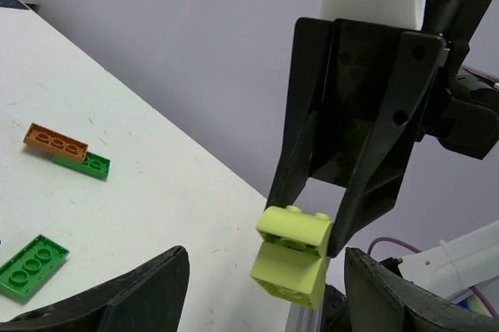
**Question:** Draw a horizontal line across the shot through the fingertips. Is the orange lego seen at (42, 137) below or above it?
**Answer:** above

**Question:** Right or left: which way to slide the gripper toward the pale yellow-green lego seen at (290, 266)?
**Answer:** right

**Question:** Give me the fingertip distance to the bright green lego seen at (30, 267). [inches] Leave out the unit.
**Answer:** 10.9

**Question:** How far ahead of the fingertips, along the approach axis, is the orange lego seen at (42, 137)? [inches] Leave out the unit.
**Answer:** 9.9

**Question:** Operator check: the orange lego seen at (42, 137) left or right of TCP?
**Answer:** left

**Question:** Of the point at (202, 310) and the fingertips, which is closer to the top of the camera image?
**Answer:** the fingertips

